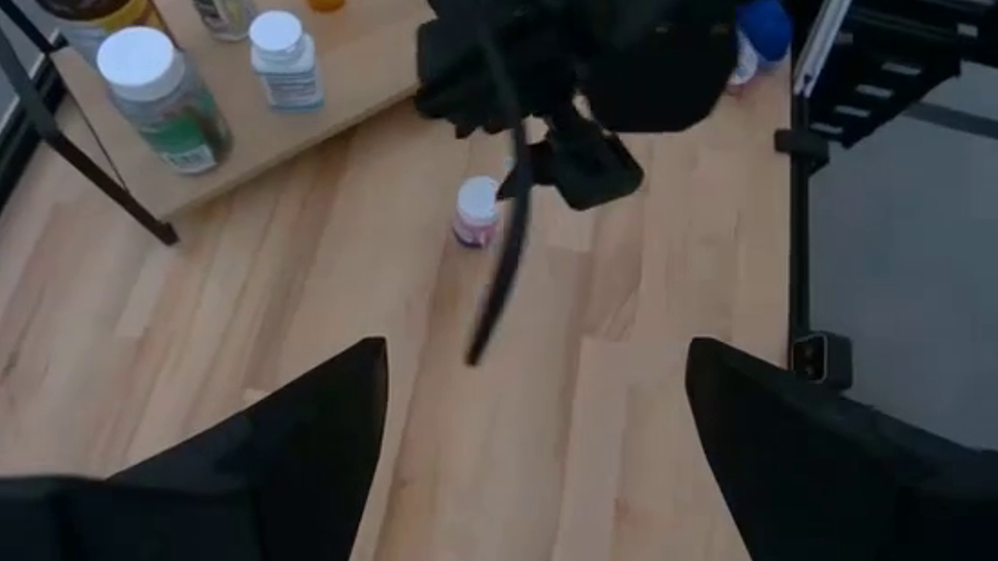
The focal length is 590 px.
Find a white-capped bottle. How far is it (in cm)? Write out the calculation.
Position in the image: (285, 69)
Edge pixels: (274, 12), (294, 111)
Apparent size = sqrt((294 - 274)^2 + (111 - 12)^2) = 101 px
Actual size ≈ 8.4 cm
Depth = focal length * actual size / apparent size = 590 * 8.4 / 101 = 49.1 cm
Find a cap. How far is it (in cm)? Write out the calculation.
Position in the image: (140, 64)
Edge pixels: (117, 33), (164, 95)
Apparent size = sqrt((164 - 117)^2 + (95 - 33)^2) = 78 px
Actual size ≈ 5.3 cm
Depth = focal length * actual size / apparent size = 590 * 5.3 / 78 = 40.1 cm
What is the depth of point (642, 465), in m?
0.502
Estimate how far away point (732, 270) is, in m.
0.575
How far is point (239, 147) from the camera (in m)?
0.507
